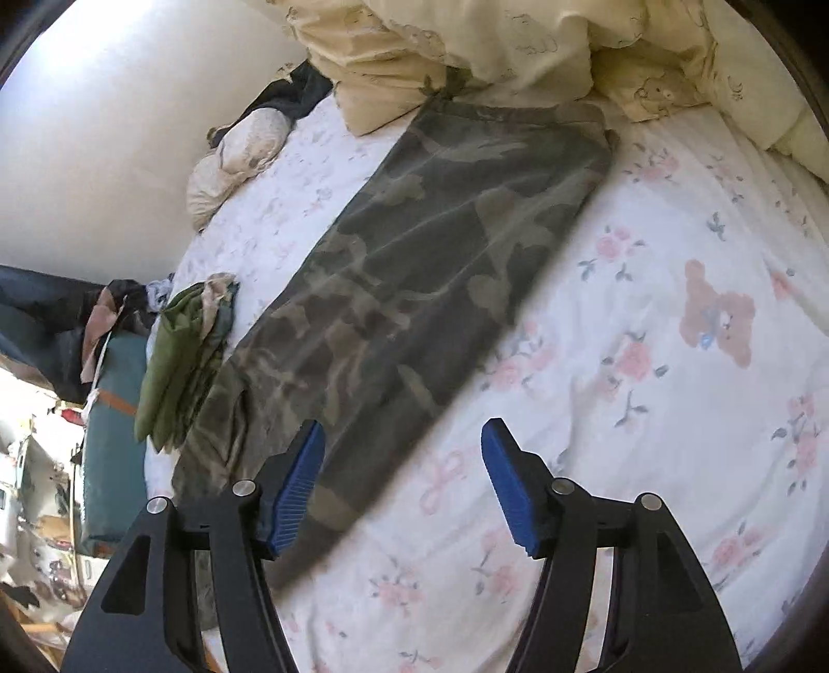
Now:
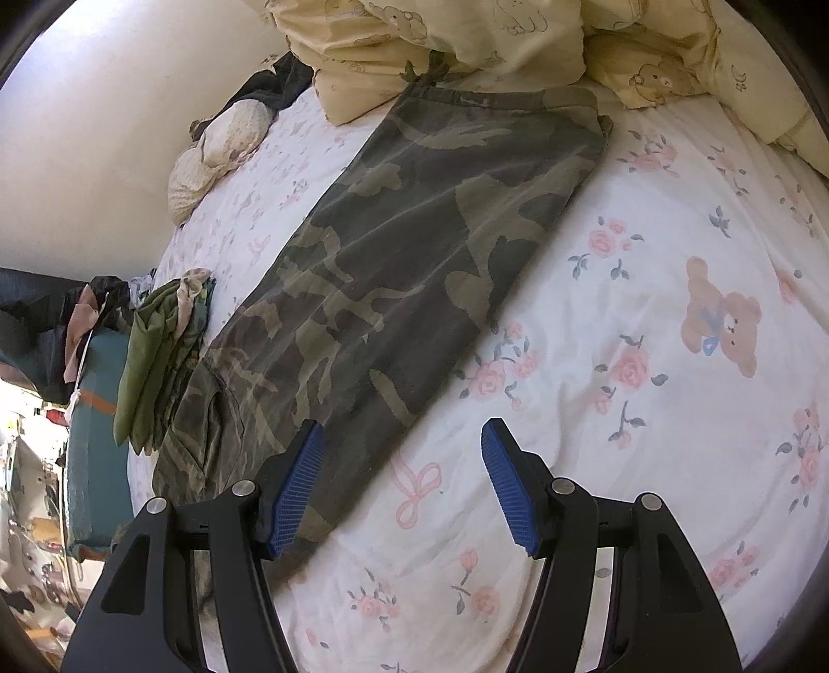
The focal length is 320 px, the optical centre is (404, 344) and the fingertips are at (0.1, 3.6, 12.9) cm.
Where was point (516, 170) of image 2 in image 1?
[531, 182]
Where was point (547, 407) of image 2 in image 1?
[561, 396]
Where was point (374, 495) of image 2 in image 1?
[401, 483]
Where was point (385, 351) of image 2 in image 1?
[412, 348]
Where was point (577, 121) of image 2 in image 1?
[587, 135]
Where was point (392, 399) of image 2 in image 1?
[420, 392]
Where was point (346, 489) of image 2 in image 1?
[374, 477]
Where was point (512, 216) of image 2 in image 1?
[528, 225]
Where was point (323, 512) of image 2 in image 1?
[351, 501]
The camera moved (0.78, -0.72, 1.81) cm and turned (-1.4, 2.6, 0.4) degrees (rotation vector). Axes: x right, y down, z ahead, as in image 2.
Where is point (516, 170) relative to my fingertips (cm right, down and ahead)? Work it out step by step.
Match in image 1: (531, 182)
Lens distortion: too large to triangulate
Depth ≈ 19.3 cm
Right of the camera ≈ 8.0 cm
Down from the camera ≈ -12.4 cm
Offset = (right, down, depth) − fingertips = (8.0, -12.4, 19.3) − (0.1, 3.6, 12.9) = (7.9, -16.0, 6.4) cm
Would closing now pinch that exact spot? no
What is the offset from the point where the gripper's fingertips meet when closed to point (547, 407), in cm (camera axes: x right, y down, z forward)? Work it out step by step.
Match in image 1: (561, 396)
Lens distortion: small
With the camera's turn undone = (561, 396) rotated by (1.4, -2.6, -0.4) degrees = (543, 386)
Disparity in y = 386 − 407 = -21 px
Pixels from centre = 386 − 344 = 42 px
Depth = (focal length × move down − pixels from centre × move ahead) / disparity = (320 × (-0.72) − 42 × 1.81) / (-21) = (-230.4 − 76.02) / (-21) = -306.42 / (-21) = 14.6 cm
Right of the camera ≈ 7.2 cm
Down from the camera ≈ 3.1 cm
Offset = (right, down, depth) − fingertips = (7.2, 3.1, 14.6) − (0.1, 3.6, 12.9) = (7.1, -0.5, 1.7) cm
Would closing now pinch that exact spot? no
